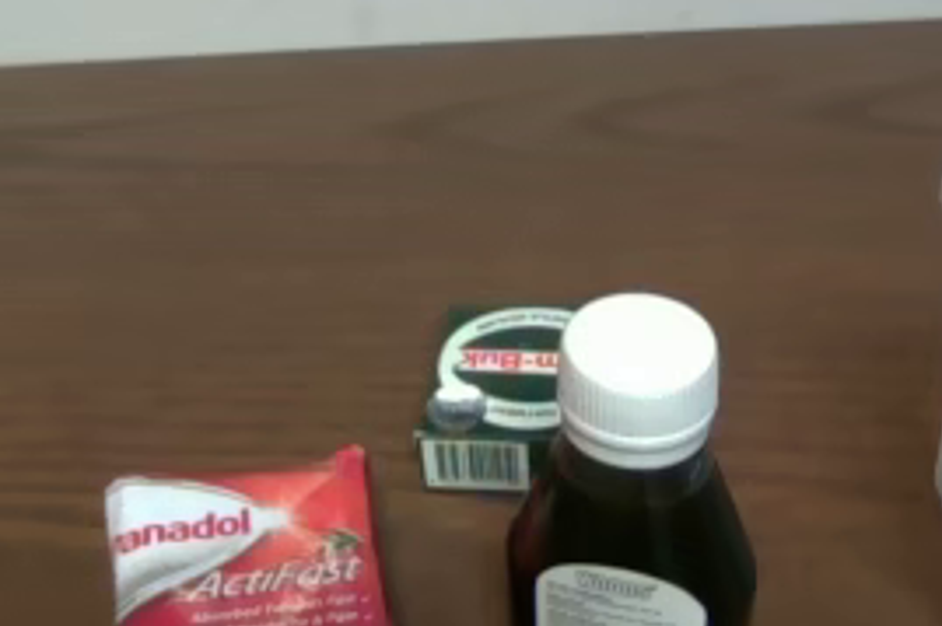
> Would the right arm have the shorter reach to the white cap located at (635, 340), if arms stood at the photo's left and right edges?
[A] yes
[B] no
[A]
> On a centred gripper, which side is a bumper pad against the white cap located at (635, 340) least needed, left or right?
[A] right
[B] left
[B]
